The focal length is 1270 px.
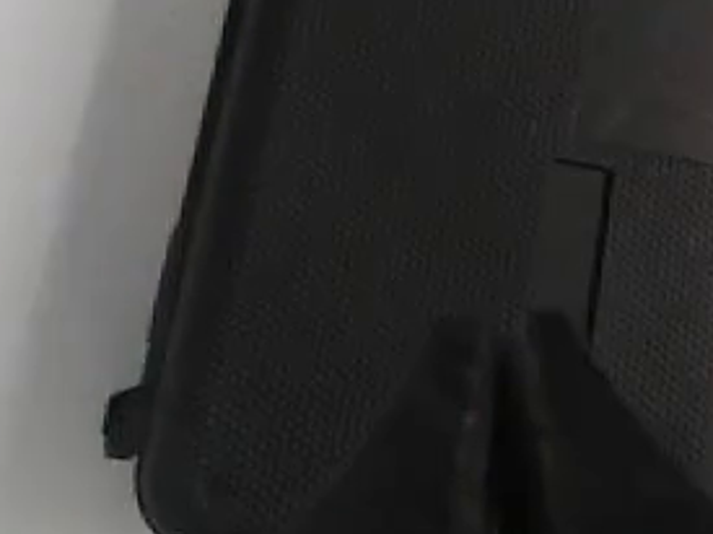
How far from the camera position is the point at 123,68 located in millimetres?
296

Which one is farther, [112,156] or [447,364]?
[112,156]

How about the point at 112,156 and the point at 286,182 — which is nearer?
the point at 286,182

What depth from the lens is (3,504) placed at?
28.6 centimetres

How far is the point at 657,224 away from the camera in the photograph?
9.62 inches

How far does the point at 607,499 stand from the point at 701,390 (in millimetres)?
166

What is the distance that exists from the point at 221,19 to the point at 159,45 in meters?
0.01

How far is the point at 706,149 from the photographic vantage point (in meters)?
0.25

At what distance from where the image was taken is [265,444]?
9.04 inches

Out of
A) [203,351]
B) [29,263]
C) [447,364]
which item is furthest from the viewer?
[29,263]

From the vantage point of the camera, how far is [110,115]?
295 mm

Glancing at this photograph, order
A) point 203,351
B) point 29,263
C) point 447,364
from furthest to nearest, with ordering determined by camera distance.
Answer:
point 29,263 > point 203,351 > point 447,364

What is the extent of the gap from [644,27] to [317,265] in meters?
0.08

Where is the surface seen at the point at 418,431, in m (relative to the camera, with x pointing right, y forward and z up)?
(0.005, 0.094, -0.012)

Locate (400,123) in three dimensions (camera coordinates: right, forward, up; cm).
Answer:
(0.8, 24.0, 2.7)

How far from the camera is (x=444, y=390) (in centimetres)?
10.0

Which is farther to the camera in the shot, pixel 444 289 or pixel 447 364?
pixel 444 289

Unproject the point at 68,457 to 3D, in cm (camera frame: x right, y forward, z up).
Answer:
(-6.0, 28.8, -4.0)

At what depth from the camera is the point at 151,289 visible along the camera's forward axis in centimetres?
29.3

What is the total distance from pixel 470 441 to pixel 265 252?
0.14 metres

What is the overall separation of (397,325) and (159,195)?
3.27 inches

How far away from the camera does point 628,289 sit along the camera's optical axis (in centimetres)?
24.3
